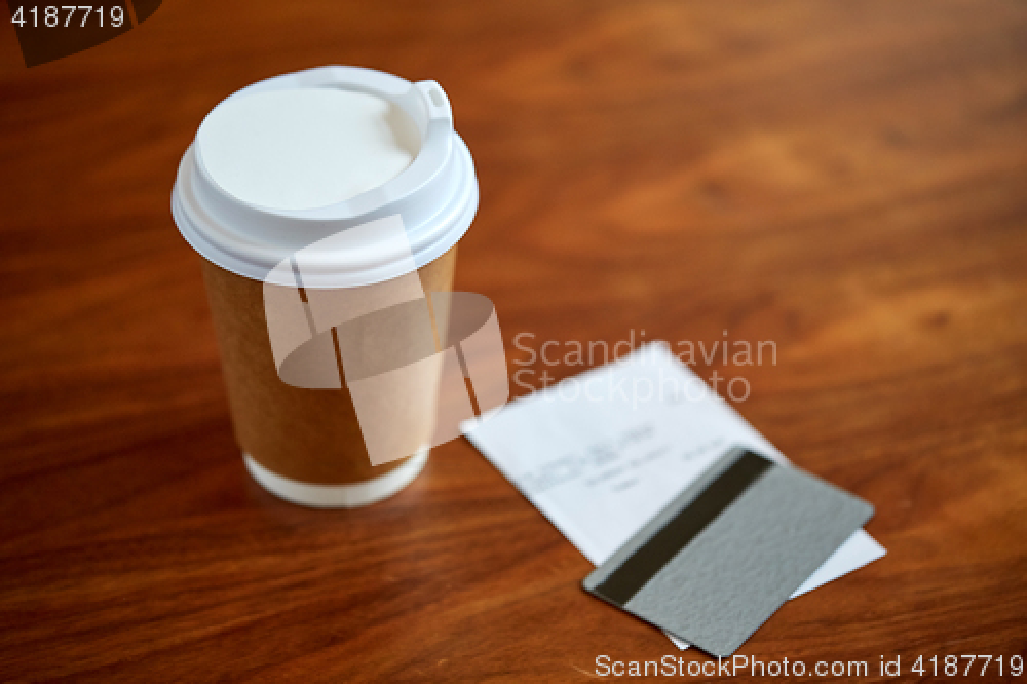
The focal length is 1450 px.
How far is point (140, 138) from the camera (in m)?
0.607
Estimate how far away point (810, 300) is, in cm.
56.1
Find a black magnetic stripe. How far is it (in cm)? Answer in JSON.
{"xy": [682, 528], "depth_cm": 47.3}
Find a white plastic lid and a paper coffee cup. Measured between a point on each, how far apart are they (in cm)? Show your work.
White plastic lid: pixel (290, 231), depth ≈ 38.8 cm
Paper coffee cup: pixel (296, 210), depth ≈ 39.0 cm
Offset in the image plane ≈ 0.6 cm
Depth offset = 39.0 - 38.8 = 0.2 cm
Total distance = sqrt(offset in the image plane^2 + depth offset^2) = sqrt(0.6^2 + 0.2^2) = 0.6 cm
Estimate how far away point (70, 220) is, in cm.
56.0
